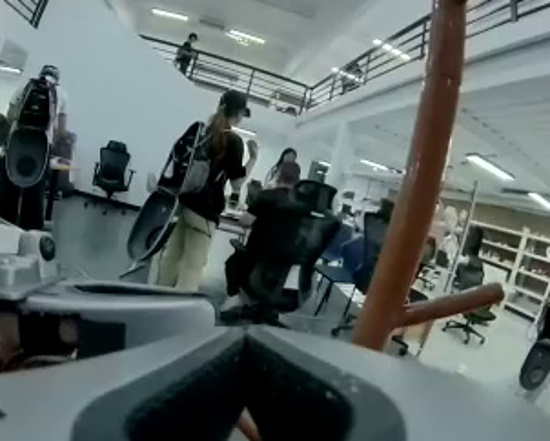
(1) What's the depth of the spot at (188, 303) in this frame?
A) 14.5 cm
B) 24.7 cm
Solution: A) 14.5 cm
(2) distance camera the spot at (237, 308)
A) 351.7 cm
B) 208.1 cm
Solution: B) 208.1 cm
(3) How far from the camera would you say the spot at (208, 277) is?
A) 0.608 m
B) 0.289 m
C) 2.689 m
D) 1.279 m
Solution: C) 2.689 m
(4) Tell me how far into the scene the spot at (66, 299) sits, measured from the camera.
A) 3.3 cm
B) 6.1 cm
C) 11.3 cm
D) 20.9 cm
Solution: C) 11.3 cm
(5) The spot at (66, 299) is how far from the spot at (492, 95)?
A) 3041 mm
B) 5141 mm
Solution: A) 3041 mm
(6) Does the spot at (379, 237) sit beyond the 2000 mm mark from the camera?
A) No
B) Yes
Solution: B) Yes
